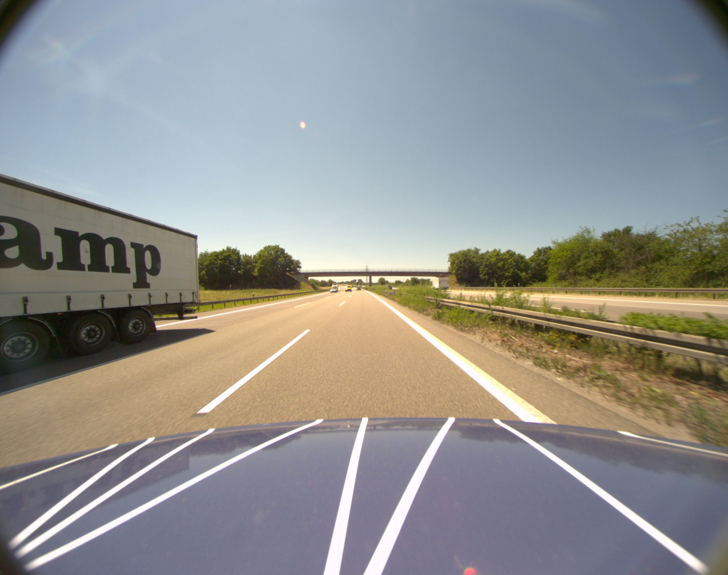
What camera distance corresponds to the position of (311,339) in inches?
322

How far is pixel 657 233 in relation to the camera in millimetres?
30104

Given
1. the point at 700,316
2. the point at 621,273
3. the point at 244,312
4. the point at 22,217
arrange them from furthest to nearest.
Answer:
the point at 621,273
the point at 244,312
the point at 700,316
the point at 22,217

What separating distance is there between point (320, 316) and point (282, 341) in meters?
6.63

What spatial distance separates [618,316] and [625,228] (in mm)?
47971

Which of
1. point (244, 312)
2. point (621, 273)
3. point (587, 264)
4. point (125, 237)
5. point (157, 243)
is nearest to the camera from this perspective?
point (125, 237)

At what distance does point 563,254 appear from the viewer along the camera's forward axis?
149 feet

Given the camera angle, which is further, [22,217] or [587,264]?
[587,264]

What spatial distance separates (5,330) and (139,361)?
2.26 meters

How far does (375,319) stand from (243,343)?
20.7 ft

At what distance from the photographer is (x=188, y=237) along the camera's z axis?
1053cm

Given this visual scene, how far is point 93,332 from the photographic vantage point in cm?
679

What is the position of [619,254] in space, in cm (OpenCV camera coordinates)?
(3580, -499, 3602)

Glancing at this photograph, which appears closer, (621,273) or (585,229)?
(621,273)

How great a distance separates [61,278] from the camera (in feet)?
19.8

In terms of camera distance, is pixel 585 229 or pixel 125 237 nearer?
pixel 125 237

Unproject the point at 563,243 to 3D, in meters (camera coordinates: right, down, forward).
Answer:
(35.62, -8.46, 45.99)

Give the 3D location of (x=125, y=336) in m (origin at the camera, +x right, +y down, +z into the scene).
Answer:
(-7.23, 1.40, 7.73)

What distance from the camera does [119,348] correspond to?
318 inches

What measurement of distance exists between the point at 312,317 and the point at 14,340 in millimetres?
10096

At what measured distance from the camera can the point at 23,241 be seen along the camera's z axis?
544 centimetres

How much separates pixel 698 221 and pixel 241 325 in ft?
139

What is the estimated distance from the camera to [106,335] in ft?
23.3
